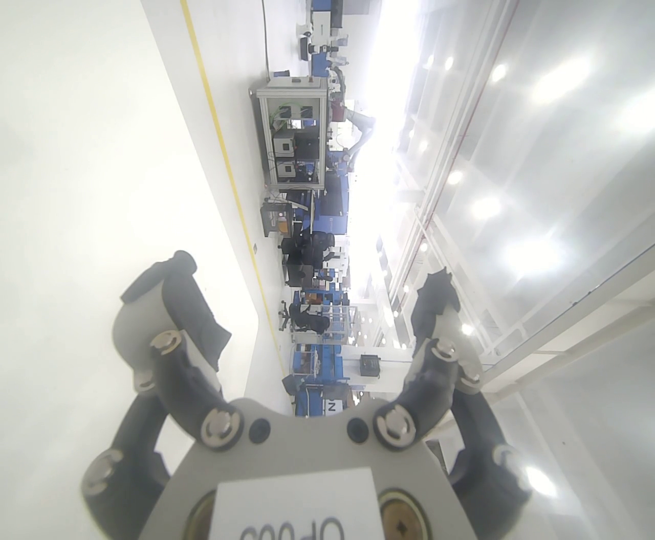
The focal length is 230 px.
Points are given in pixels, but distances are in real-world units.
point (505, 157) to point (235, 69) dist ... 4.3 m.
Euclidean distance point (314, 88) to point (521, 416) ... 6.9 m.
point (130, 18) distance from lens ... 0.3 m.
